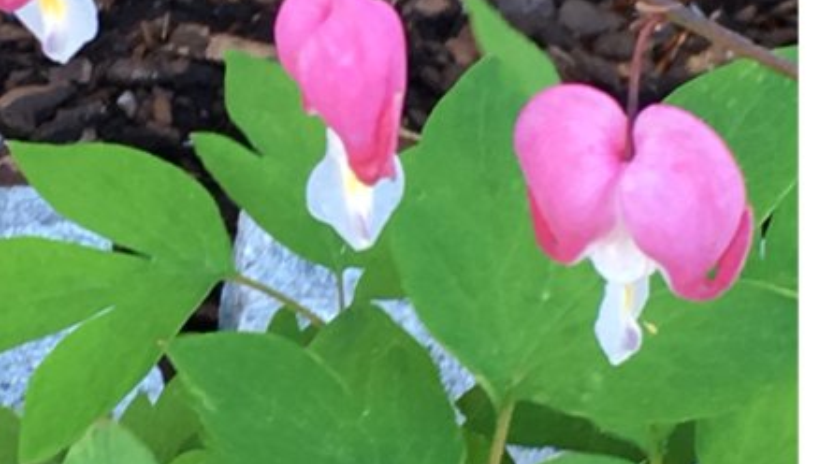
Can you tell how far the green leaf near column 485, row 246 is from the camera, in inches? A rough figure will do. Around 20 in.
